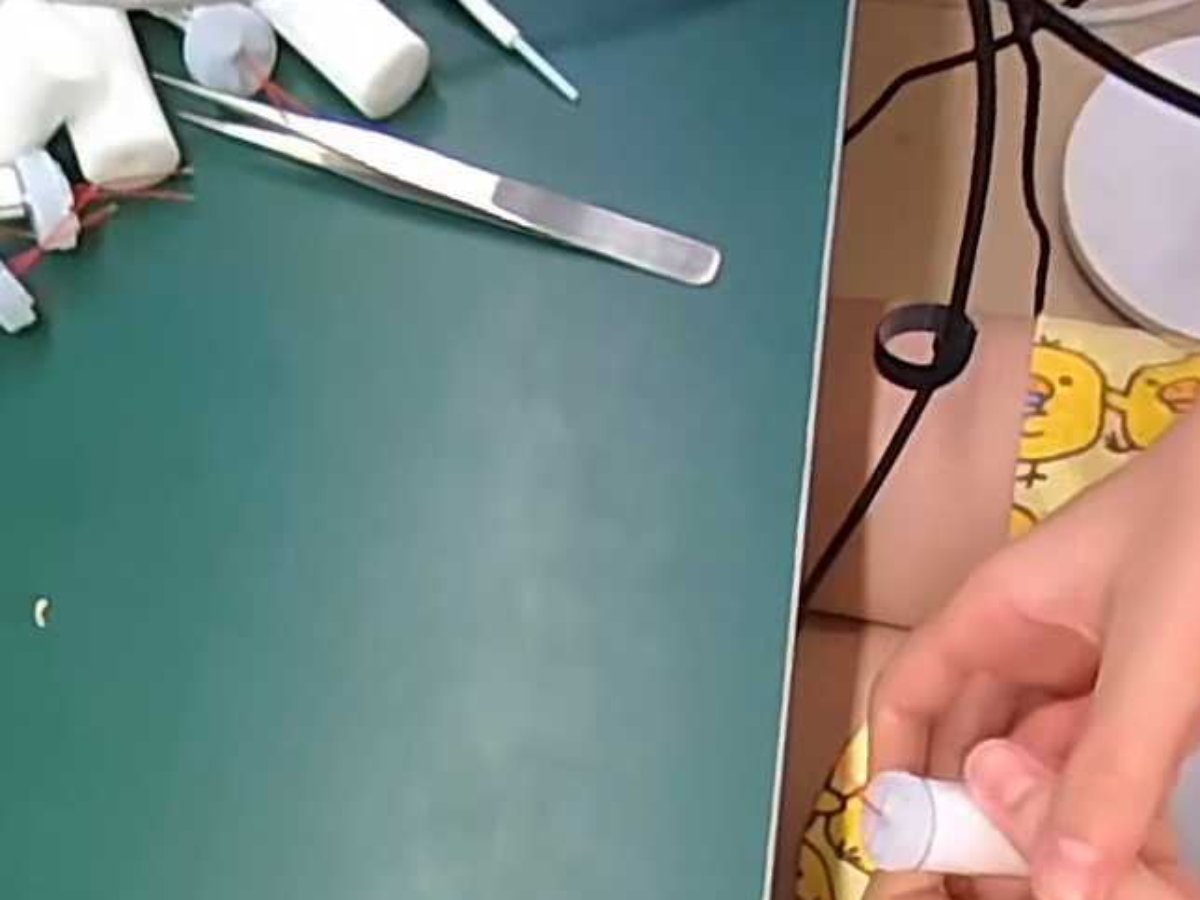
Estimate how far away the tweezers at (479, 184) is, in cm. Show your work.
Edges: (175, 92), (718, 277)
Actual size parallel to the image plane ≈ 13.1 cm
Size in the image = √((718 - 175)² + (277 - 92)²) = 574 px
Focal length ≈ 1210 px
Distance from the camera = focal length · actual size / size in the image = 1210 · 13.1 / 574 = 27.6 cm
